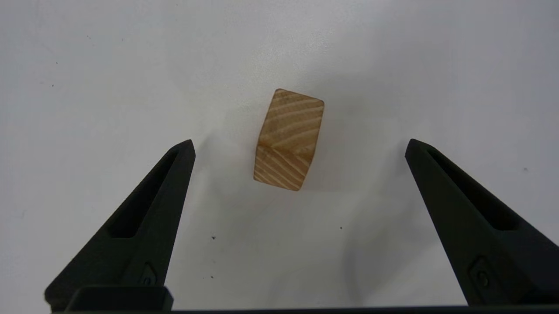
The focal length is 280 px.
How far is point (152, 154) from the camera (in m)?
0.148
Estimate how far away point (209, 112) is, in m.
0.141
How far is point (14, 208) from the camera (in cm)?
16.1
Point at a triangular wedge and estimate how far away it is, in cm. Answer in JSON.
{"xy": [288, 141], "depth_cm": 12.0}
